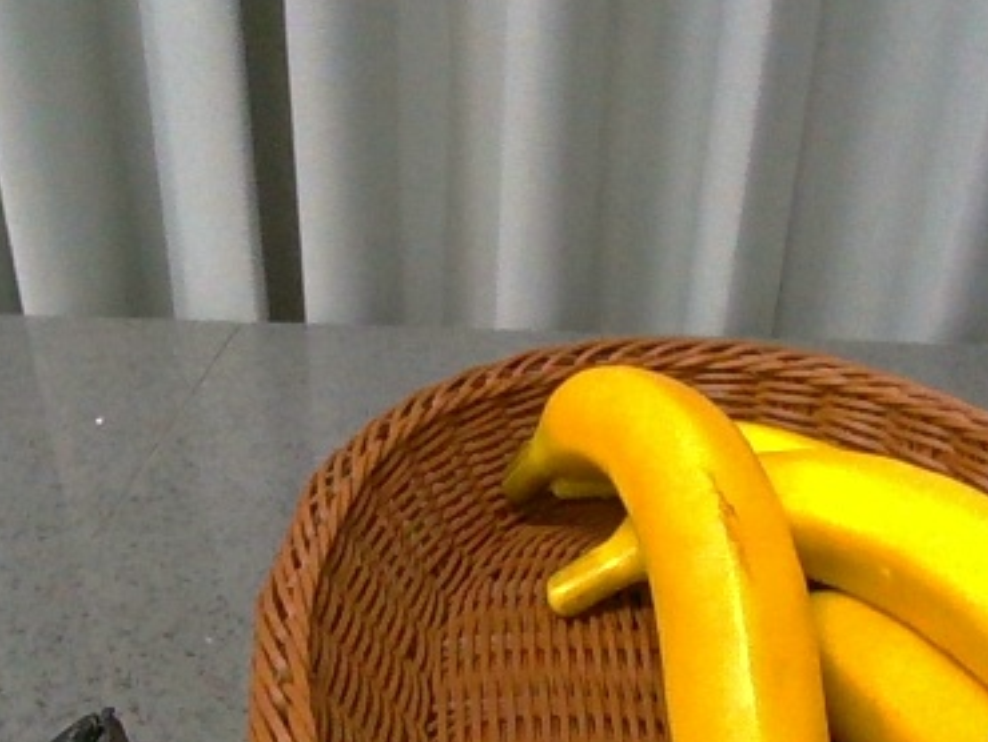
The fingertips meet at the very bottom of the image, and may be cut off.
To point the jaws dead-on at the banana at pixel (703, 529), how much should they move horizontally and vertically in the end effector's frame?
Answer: Right by 6.1 centimeters and down by 8.1 centimeters
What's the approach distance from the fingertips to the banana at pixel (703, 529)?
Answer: 16.6 centimeters
